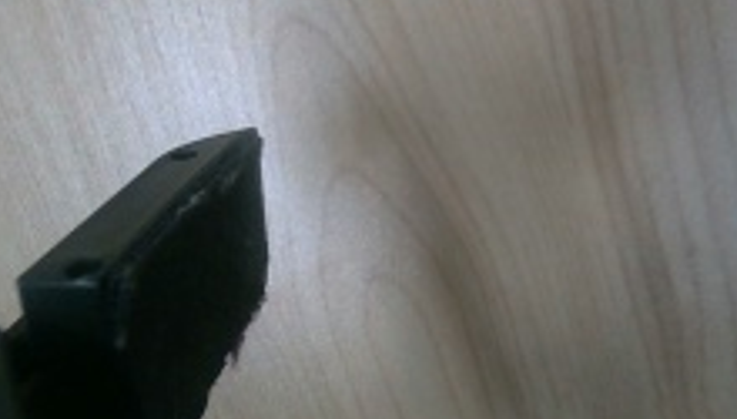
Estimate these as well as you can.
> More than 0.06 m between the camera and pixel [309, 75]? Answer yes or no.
Yes
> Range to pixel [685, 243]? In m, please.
About 0.139 m
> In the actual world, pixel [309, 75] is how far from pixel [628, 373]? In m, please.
About 0.087 m
